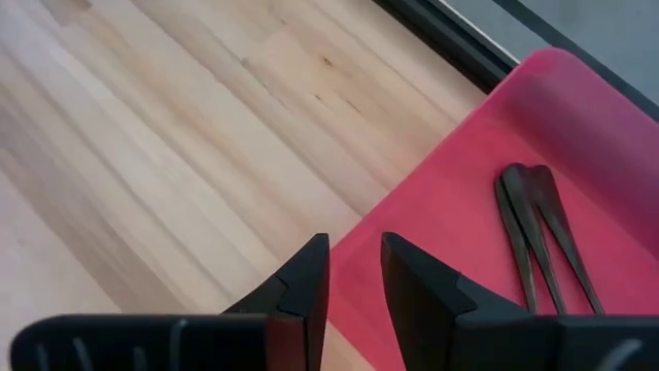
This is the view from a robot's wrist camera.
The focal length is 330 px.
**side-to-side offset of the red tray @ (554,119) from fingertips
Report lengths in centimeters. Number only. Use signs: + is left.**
-13.1

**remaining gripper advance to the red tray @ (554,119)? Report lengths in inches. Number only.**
4.4

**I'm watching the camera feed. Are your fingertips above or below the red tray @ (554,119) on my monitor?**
below

